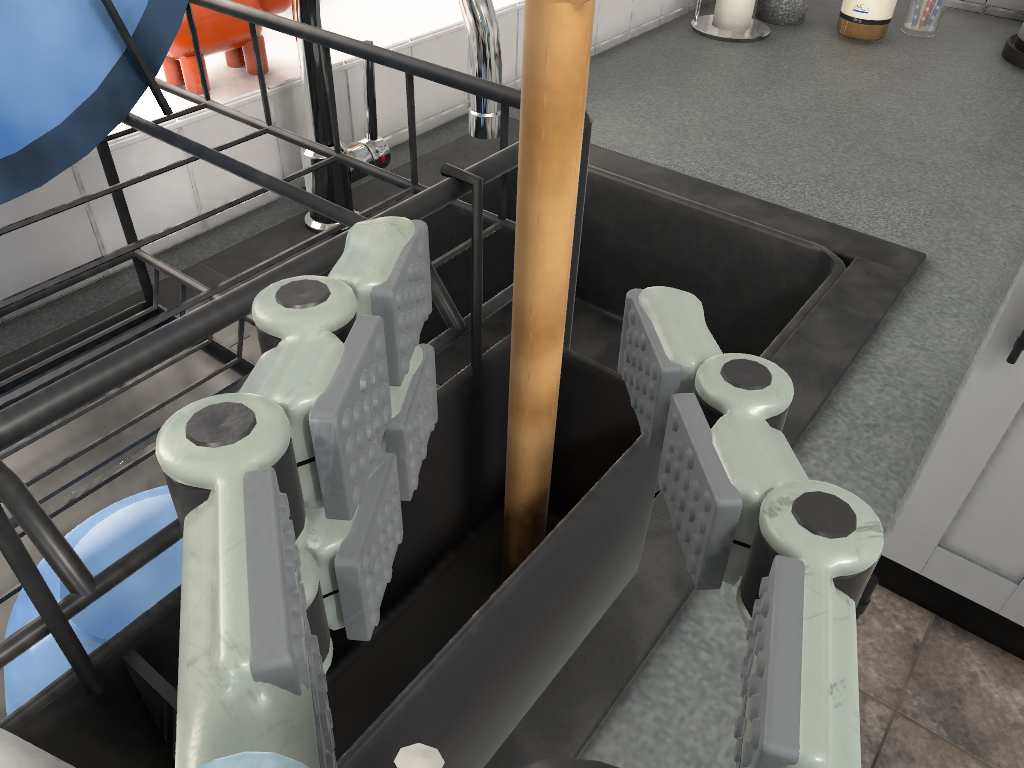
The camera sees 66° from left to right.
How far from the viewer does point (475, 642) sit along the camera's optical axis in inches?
8.20

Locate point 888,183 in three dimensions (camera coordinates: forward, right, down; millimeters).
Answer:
(904, 429, -228)

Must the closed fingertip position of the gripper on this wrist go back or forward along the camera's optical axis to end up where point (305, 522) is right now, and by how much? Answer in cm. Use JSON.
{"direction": "back", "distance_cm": 4.3}

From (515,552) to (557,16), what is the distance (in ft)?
0.625

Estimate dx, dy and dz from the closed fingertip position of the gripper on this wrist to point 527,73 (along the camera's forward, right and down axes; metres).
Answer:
(0.041, 0.001, -0.067)

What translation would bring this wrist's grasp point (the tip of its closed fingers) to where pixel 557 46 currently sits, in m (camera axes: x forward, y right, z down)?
(0.034, 0.007, -0.070)

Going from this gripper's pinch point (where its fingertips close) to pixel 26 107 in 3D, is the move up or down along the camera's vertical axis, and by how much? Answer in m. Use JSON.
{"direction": "up", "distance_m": 0.104}

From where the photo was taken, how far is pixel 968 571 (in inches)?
54.14

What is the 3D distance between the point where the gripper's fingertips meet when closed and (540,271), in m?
0.077

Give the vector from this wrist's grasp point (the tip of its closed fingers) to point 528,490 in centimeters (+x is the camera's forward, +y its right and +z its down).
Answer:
(13.0, 0.3, 4.3)

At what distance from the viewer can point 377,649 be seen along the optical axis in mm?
297

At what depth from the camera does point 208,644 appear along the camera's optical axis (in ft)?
0.236

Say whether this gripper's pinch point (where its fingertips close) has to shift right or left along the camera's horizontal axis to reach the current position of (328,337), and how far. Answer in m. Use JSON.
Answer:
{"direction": "left", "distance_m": 0.028}

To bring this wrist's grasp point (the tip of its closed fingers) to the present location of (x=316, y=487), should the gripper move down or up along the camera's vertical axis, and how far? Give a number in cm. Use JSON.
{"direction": "down", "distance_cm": 2.0}

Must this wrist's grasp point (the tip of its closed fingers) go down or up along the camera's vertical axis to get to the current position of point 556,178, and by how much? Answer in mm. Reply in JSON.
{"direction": "up", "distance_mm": 46}

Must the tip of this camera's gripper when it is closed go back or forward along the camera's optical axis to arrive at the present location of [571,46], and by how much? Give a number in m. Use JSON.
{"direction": "forward", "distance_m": 0.034}

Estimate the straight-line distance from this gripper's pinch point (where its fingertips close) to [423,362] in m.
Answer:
0.020

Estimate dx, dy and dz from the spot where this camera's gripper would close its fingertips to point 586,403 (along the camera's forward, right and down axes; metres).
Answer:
(0.154, 0.025, 0.013)
